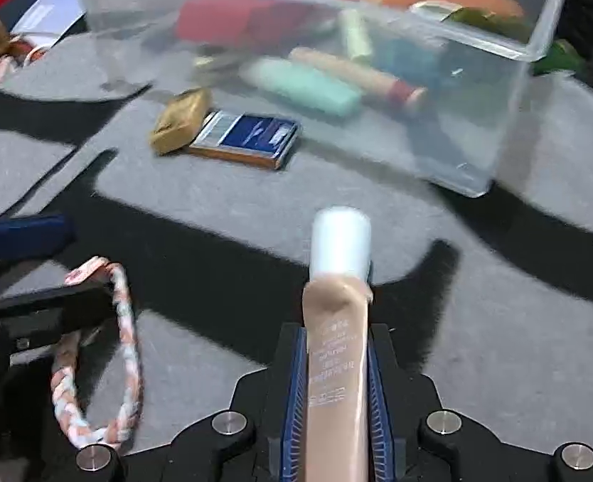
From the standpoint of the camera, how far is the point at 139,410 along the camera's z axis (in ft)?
0.424

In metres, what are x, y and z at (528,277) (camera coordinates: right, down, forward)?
(0.087, 0.014, 0.149)

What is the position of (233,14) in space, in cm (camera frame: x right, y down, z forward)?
(-2.9, -9.8, 17.3)

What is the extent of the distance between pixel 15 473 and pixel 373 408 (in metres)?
0.126

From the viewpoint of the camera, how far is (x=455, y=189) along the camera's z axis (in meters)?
0.176

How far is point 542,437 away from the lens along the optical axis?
11.3 cm

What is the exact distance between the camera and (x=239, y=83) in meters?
0.205

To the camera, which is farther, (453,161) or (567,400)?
(453,161)

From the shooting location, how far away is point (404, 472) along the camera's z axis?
66 mm

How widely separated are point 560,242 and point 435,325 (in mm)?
68

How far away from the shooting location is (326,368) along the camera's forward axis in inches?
4.38

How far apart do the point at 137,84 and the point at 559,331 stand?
10.54 inches

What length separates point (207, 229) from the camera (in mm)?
176

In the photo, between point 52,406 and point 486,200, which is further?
point 486,200

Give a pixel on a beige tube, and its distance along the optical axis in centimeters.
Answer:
[334,364], 11.1 centimeters

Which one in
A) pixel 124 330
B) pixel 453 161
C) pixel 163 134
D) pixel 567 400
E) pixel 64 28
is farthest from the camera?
pixel 64 28

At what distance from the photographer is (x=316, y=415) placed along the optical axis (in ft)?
0.339

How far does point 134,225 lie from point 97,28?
5.88 inches
